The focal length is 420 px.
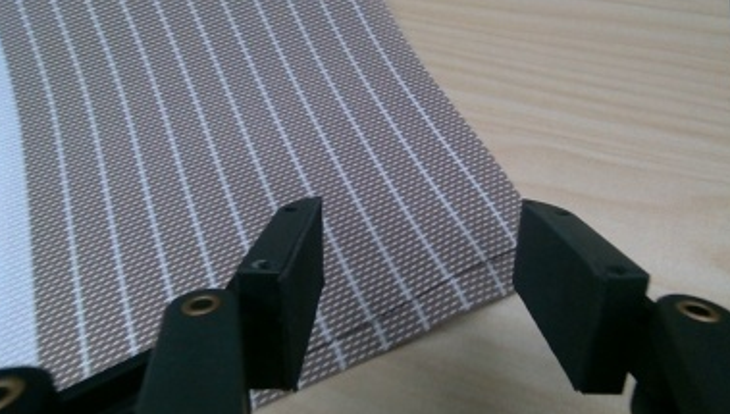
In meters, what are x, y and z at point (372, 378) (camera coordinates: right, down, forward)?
(0.002, 0.048, 0.118)

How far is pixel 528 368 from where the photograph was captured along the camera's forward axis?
11.6cm

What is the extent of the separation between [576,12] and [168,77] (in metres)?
0.183

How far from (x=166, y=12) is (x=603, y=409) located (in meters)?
0.232

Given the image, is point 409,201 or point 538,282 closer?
point 538,282

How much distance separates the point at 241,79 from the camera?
0.174 m

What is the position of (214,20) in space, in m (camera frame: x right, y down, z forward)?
(-0.069, -0.086, 0.193)

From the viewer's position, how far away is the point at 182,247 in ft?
0.457

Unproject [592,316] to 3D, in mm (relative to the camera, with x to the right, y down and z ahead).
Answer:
(38, 18, 68)

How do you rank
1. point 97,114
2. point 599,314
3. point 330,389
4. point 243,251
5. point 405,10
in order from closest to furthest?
1. point 599,314
2. point 330,389
3. point 243,251
4. point 97,114
5. point 405,10

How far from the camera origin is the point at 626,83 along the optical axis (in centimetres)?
16.4

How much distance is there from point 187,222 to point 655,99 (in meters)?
0.182

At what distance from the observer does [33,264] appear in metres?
0.139

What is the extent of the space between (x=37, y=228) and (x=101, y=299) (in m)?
0.039

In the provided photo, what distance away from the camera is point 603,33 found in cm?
17.8

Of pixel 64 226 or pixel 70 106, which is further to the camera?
pixel 70 106

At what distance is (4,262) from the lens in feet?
0.458

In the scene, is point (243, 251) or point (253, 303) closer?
point (253, 303)

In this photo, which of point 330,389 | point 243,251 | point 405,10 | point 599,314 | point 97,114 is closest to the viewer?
point 599,314

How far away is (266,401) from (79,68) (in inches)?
6.36

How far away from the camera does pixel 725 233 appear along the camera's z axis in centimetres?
13.2

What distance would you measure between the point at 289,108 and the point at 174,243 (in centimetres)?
6.6

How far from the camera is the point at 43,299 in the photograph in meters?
0.133
